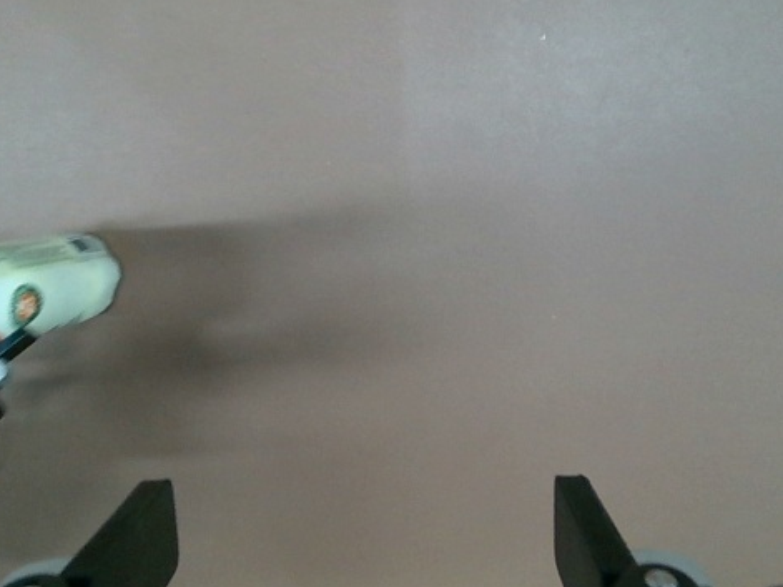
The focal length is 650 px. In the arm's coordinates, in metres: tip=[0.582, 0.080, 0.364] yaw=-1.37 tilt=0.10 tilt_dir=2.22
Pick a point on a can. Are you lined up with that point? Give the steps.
Can: at (4, 286)
Going straight down, the gripper lands at: (431, 255)
Offset right in the picture ≈ -0.263 m
Offset up in the picture ≈ 0.005 m, after correcting for the viewing angle (in raw pixels, the point is below the landing spot)
Picture right, in the arm's axes = (cos(yaw), sin(yaw)) = (cos(-1.37), sin(-1.37)) = (0.199, -0.980)
Picture up, in the arm's axes = (-sin(yaw), cos(yaw)) = (0.980, 0.199)
Move = offset right * picture right + offset up * picture up = -0.263 * (0.199, -0.980) + 0.005 * (0.980, 0.199) = (-0.047, 0.259) m
Goal = tip + move = (0.582, 0.080) + (-0.047, 0.259) = (0.535, 0.339) m
Distance to move = sqrt((-0.047)^2 + 0.259^2) = 0.263 m
Lined up (within 0.02 m)? 0.263 >= 0.02, so no
